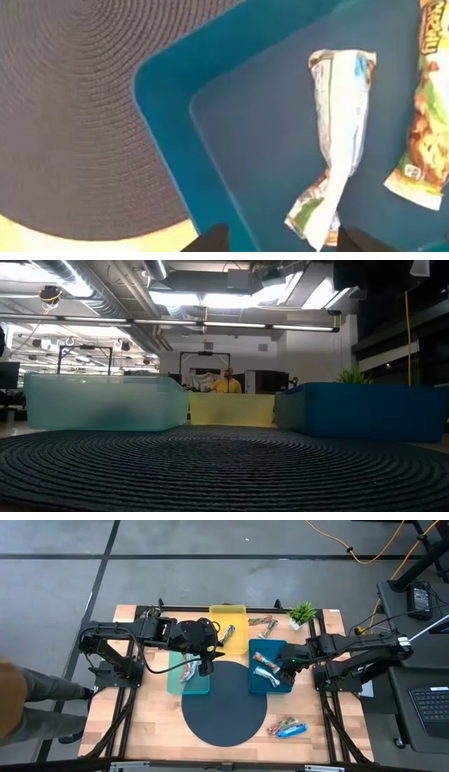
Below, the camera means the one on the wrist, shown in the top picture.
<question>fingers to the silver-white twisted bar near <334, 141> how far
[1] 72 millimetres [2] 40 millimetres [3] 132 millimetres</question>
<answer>3</answer>
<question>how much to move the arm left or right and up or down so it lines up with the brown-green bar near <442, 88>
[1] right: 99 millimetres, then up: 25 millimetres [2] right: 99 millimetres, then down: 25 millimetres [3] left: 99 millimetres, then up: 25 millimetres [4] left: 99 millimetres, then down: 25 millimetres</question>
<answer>1</answer>
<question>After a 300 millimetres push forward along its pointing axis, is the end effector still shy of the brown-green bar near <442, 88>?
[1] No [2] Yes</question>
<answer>1</answer>
